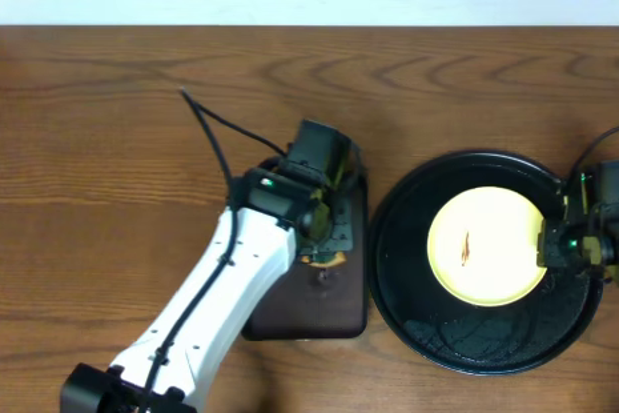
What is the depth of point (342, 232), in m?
0.730
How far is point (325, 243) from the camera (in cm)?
73.0
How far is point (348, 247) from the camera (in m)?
0.729
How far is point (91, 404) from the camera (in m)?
0.412
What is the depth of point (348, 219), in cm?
73.1
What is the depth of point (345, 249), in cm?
72.9
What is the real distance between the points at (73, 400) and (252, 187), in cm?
22.9
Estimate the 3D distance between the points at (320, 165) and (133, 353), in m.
0.260
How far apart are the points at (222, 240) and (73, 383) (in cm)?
15.8
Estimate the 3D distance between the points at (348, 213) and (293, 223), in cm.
20.0
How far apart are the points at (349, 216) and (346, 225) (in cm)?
1.2
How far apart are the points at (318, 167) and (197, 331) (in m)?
0.221
